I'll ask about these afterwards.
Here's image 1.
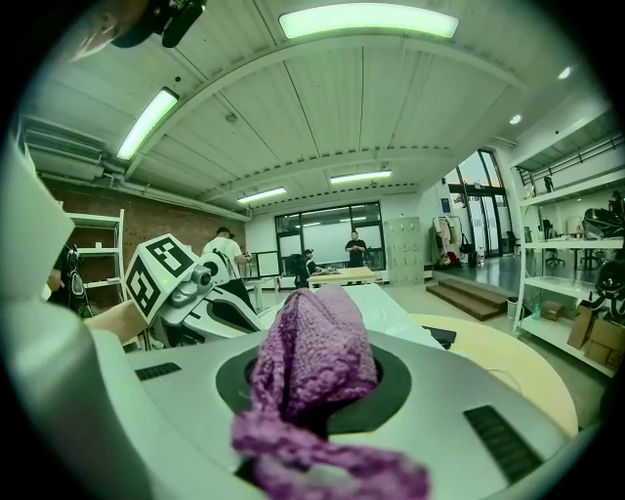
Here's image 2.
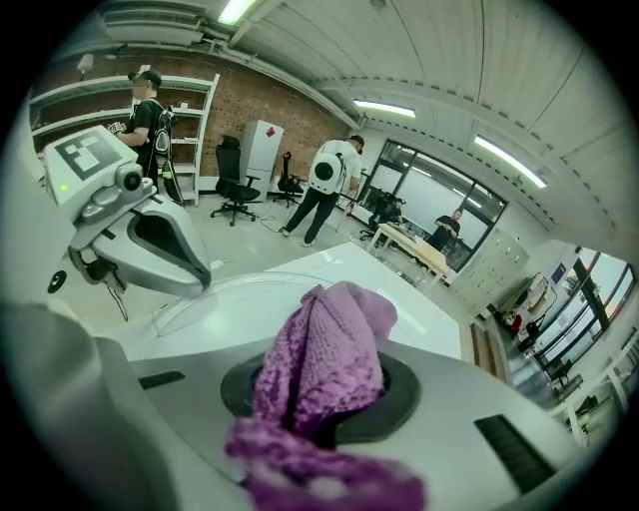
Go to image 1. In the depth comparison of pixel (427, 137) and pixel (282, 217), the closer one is pixel (427, 137).
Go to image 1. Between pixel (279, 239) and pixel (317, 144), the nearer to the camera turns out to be pixel (317, 144).
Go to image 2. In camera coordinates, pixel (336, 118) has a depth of 3.31 metres.
